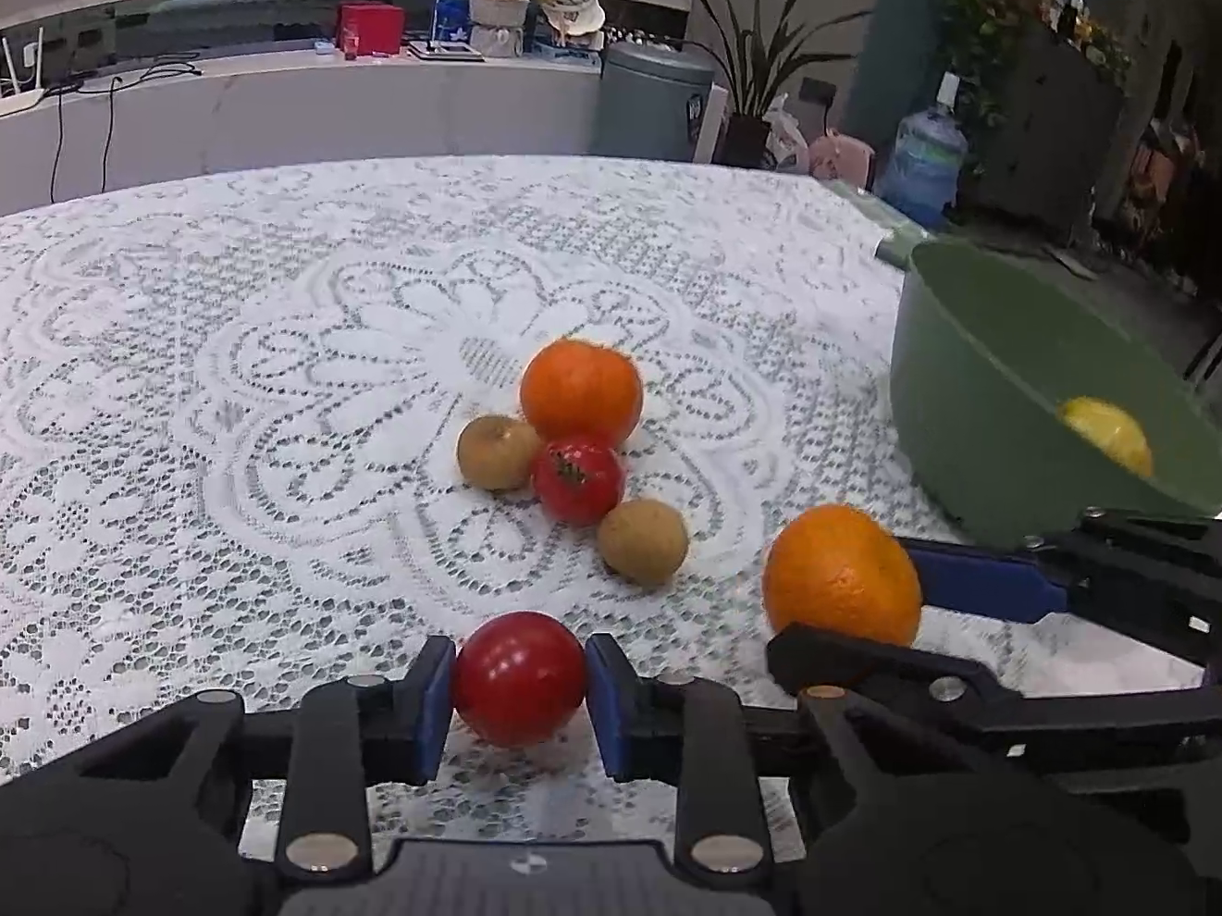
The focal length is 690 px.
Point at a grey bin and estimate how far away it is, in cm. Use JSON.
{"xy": [654, 92], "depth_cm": 132.2}
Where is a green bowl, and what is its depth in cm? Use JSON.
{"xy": [1014, 464], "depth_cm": 20.7}
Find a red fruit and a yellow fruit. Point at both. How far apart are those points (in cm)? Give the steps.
Red fruit: at (521, 673), depth ≈ 13.9 cm
Yellow fruit: at (495, 448), depth ≈ 22.5 cm
Offset across the image ≈ 5.2 cm
Depth offset = 22.5 − 13.9 = 8.6 cm
Total distance = √(offset across the image² + depth offset²) = √(5.2² + 8.6²) = 10.0 cm
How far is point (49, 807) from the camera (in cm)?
5.7
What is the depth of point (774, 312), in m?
0.38
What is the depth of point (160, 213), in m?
0.38
